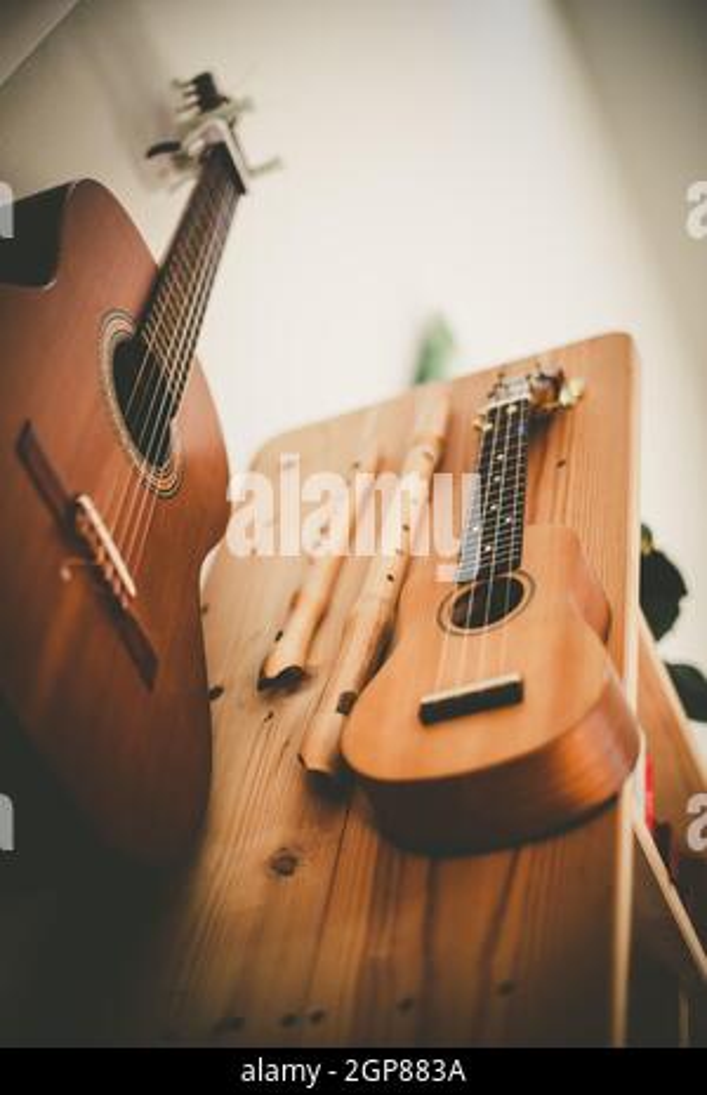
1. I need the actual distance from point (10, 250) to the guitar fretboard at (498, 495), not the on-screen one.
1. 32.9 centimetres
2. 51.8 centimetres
2
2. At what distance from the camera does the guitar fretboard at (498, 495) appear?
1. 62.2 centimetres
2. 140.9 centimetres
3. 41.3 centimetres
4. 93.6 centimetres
4
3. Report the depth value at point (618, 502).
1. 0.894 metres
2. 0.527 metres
1
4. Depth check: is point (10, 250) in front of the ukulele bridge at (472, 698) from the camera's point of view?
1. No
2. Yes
1
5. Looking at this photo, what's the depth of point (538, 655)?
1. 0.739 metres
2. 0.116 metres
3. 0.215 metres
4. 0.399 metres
1
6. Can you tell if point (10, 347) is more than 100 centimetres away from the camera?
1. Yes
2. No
2
